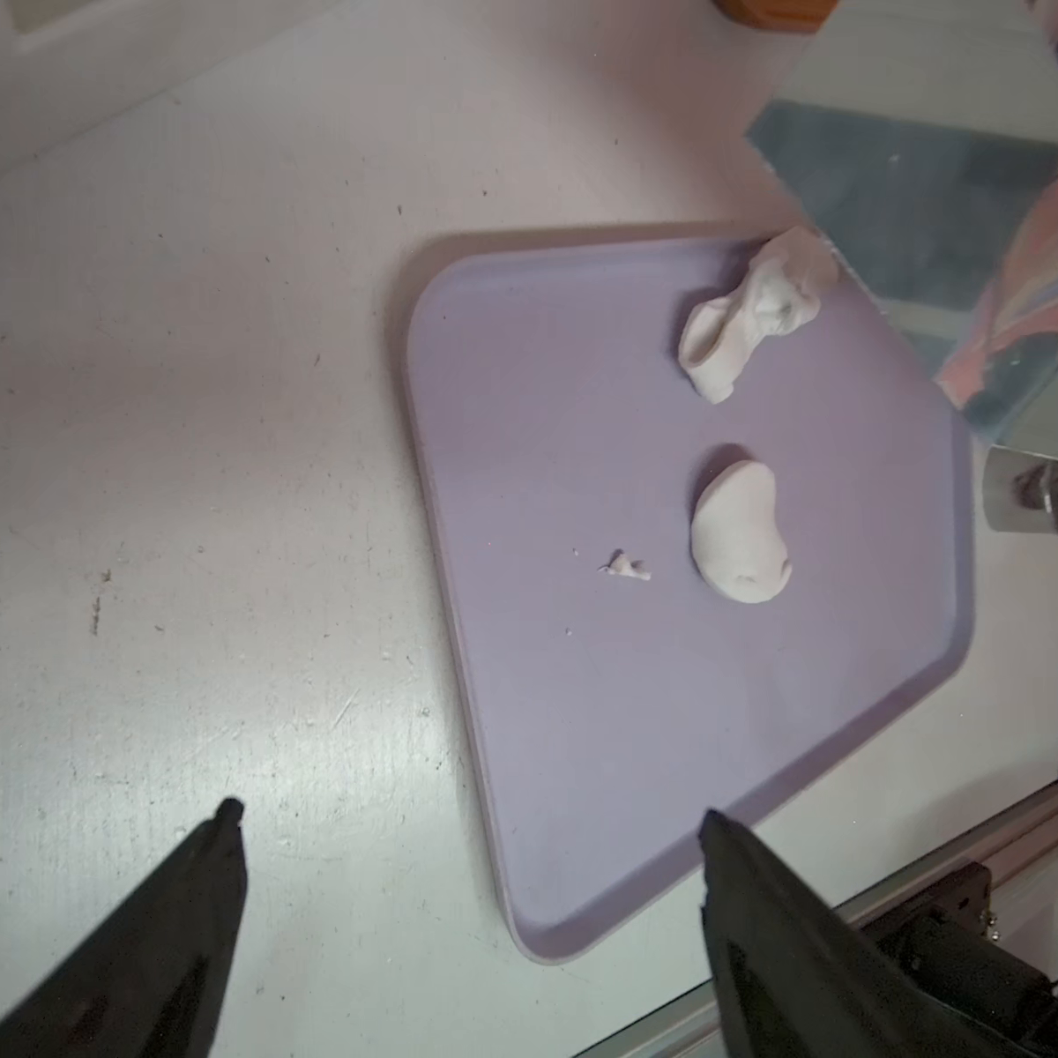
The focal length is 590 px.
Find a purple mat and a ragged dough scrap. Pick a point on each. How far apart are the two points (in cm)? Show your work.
Purple mat: pixel (623, 733), depth ≈ 26.8 cm
Ragged dough scrap: pixel (747, 315), depth ≈ 26.6 cm
Offset in the image plane ≈ 18.5 cm
Depth offset = 26.8 − 26.6 = 0.2 cm
Straight-line distance = √(offset in the image plane² + depth offset²) = √(18.5² + 0.2²) = 18.5 cm
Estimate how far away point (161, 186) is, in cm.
17.0
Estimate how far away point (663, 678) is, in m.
0.277
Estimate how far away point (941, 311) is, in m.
0.177
